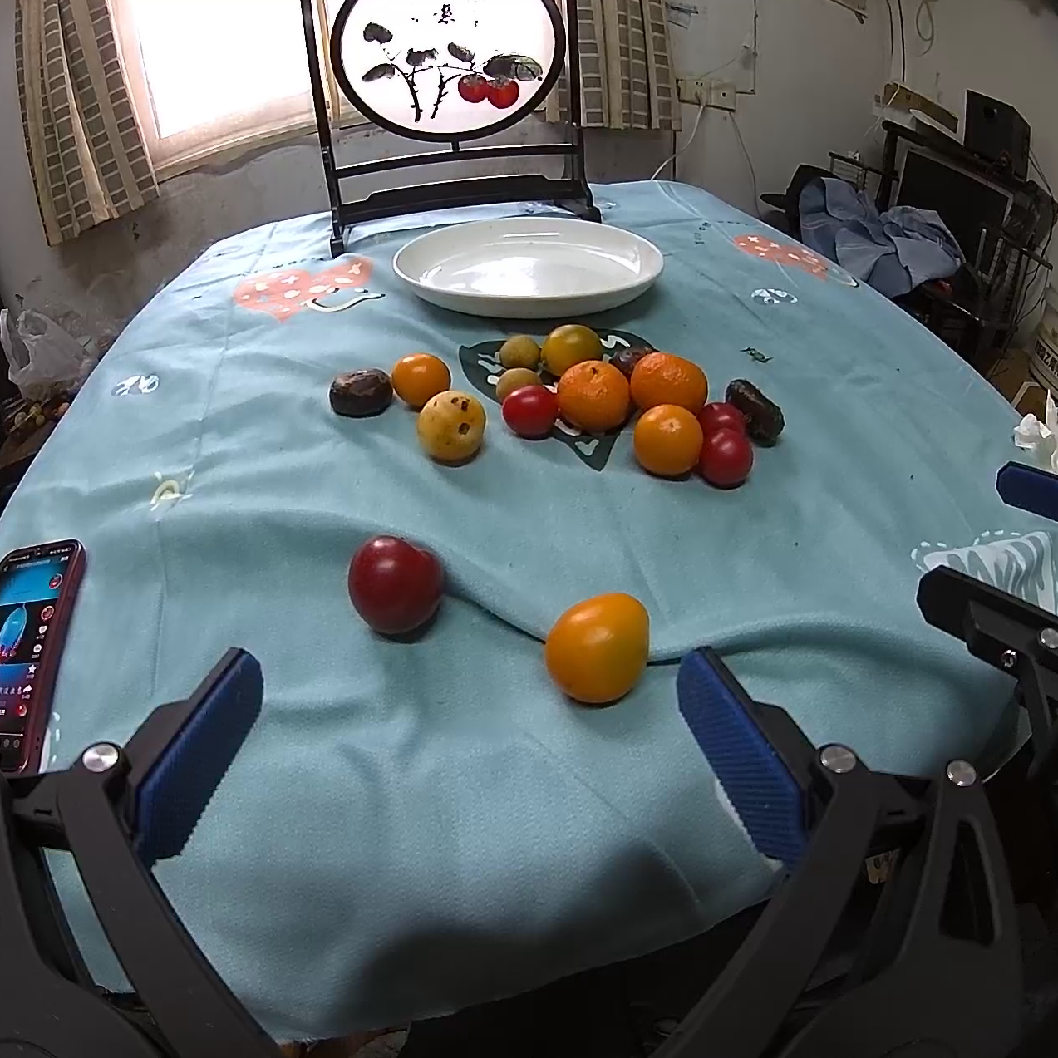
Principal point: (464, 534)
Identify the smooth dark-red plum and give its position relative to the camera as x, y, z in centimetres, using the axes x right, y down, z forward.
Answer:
(-2.8, 3.1, 19.3)
